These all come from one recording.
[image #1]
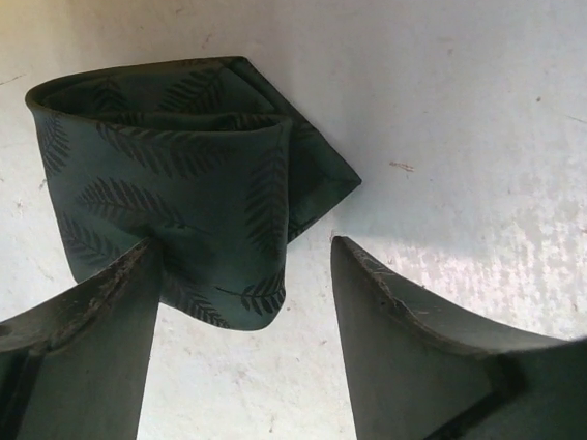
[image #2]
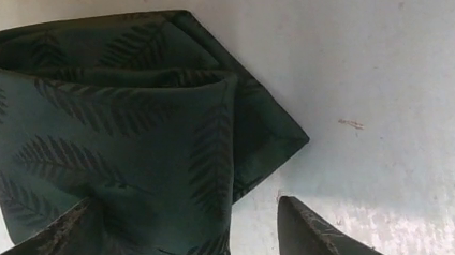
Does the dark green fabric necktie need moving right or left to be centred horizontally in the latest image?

right

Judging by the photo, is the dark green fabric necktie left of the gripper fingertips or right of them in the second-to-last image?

left

